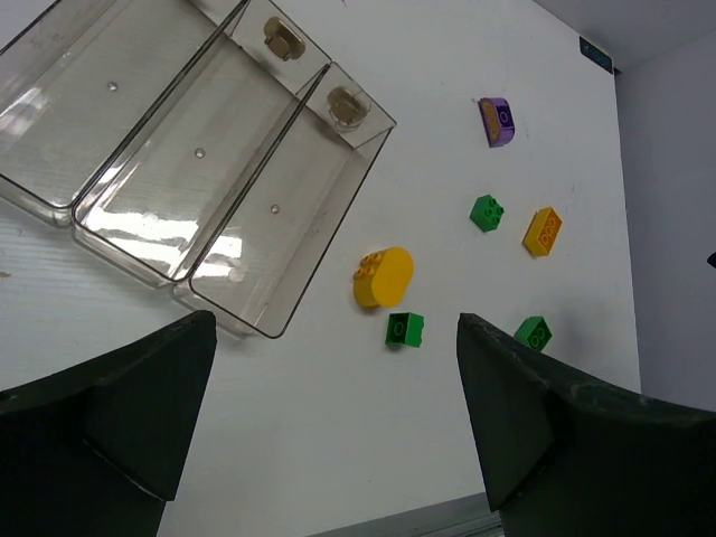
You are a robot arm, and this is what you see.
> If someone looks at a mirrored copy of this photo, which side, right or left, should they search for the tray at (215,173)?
Right.
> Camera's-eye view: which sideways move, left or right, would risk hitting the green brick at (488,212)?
Right.
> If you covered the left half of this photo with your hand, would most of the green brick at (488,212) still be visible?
Yes.
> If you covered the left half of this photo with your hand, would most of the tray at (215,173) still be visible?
No.
